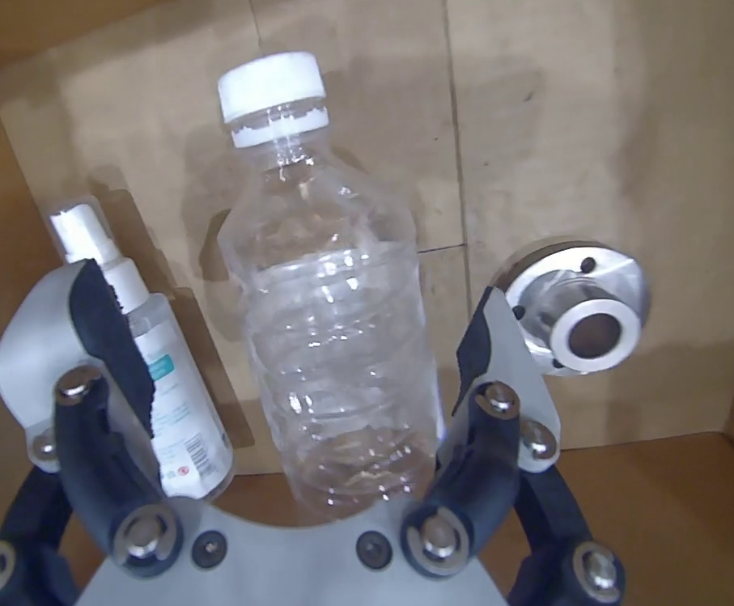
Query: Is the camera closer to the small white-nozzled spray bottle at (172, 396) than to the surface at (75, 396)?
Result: No.
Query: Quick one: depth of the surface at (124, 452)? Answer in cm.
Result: Approx. 6.9 centimeters.
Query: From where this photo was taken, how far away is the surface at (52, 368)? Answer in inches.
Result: Approx. 3.0 inches.
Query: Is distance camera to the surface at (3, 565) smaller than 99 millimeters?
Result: Yes.
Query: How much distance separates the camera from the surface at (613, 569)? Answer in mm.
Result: Approx. 74 millimeters.
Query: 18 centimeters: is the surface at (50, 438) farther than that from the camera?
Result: No.
